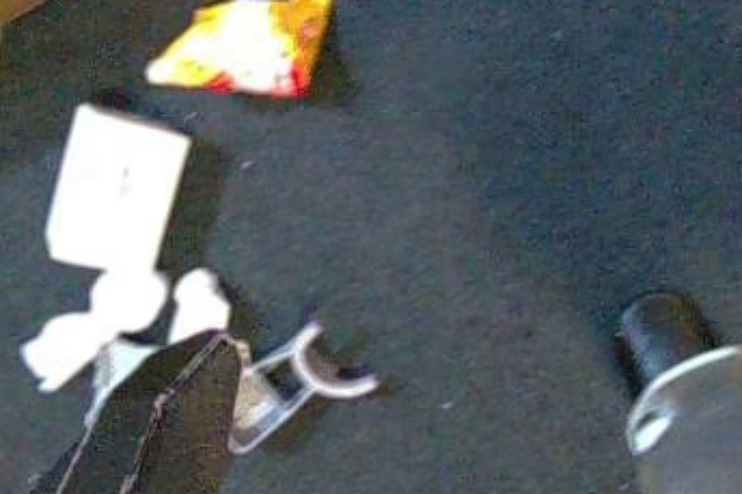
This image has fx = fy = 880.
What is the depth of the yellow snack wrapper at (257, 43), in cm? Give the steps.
Physical span ≈ 10.0 cm
Opposite edges: (171, 43), (320, 43)
Span in the image = 320 − 171 = 149 px
Distance = focal length × physical span ÷ span in the image = 880 × 10.0 ÷ 149 = 59.1 cm
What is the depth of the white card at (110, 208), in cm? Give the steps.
Physical span ≈ 10.8 cm
Opposite edges: (95, 268), (135, 116)
Span in the image = √((135 − 95)² + (268 − 116)²) = 157 px
Distance = focal length × physical span ÷ span in the image = 880 × 10.8 ÷ 157 = 60.5 cm
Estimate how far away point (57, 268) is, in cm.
66.7
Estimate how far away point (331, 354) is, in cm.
64.5
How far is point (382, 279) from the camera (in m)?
0.634
